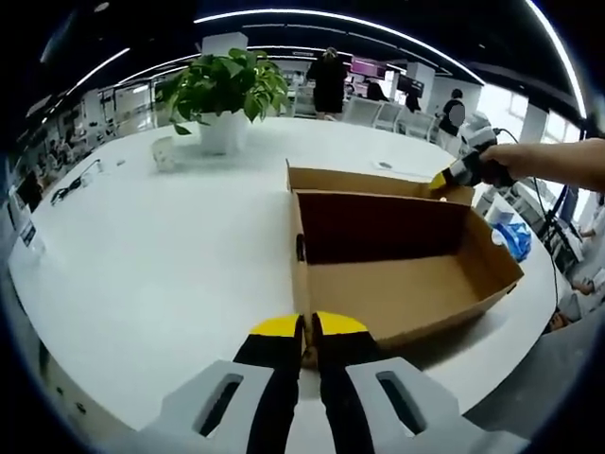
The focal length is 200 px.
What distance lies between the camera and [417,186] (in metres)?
0.390

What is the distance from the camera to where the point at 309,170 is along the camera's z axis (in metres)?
0.348

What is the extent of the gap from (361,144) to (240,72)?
50.4cm

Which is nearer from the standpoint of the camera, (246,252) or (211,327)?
(211,327)

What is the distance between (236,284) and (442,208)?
0.969 feet

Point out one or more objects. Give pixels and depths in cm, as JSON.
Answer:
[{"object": "box", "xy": [397, 283], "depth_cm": 23.4}]

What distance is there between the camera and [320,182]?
0.359 m

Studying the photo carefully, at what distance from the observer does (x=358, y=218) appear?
0.229m

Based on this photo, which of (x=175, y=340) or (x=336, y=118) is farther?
(x=336, y=118)

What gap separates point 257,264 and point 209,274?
6.4cm

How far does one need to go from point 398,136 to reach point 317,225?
3.269ft

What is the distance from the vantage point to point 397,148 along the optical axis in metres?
0.751

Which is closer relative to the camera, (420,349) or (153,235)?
(420,349)

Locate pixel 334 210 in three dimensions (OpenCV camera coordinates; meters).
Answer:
(0.027, -0.015, 0.217)

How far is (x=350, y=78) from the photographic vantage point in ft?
9.144

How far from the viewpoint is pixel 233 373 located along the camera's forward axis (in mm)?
53

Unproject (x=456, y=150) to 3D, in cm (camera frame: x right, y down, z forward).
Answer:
(299.3, -150.6, 307.4)

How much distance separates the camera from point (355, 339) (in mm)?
79
